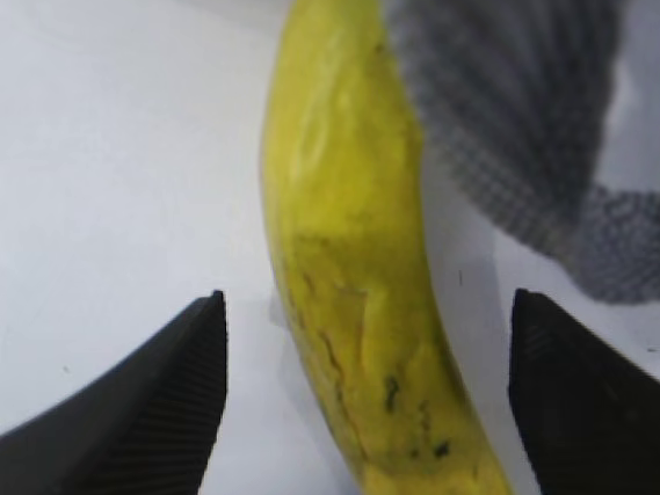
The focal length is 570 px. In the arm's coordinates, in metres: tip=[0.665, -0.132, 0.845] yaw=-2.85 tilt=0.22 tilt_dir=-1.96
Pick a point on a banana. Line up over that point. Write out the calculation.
Banana: at (347, 267)
Where the gripper would land: (368, 331)
Gap right in the picture: about -0.005 m
Gap up in the picture: about 0.016 m
Picture right, in the arm's axes = (cos(yaw), sin(yaw)) = (cos(-2.85), sin(-2.85)) = (-0.958, -0.287)
Picture up, in the arm's axes = (-sin(yaw), cos(yaw)) = (0.287, -0.958)
Move = gap right * picture right + gap up * picture up = -0.005 * (-0.958, -0.287) + 0.016 * (0.287, -0.958) = (0.009, -0.014) m
Target = tip + move = (0.665, -0.132) + (0.009, -0.014) = (0.674, -0.146) m
Length of the move = sqrt(0.009^2 + (-0.014)^2) = 0.017 m
Lined up before moving (within 0.02 m)? 0.017 < 0.02, so yes
